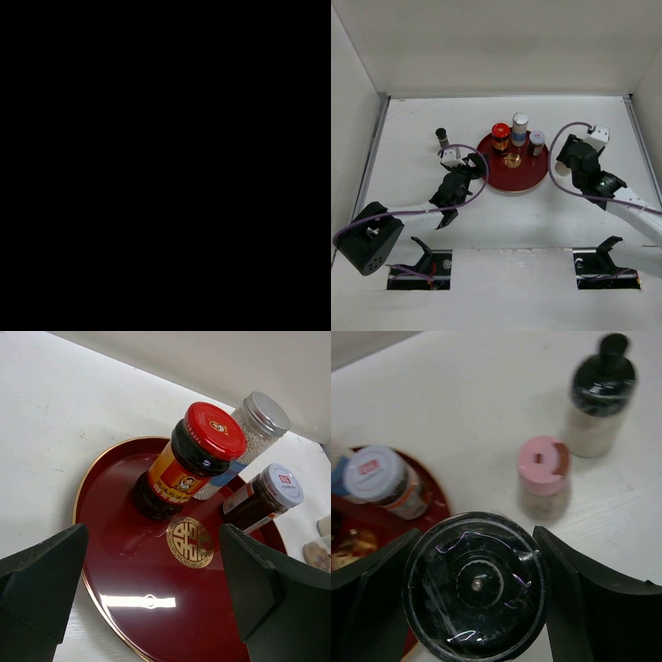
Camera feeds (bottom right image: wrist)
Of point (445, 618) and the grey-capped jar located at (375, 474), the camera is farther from the grey-capped jar located at (375, 474).
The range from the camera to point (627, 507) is 32 centimeters.
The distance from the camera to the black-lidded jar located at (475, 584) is 11 centimeters.
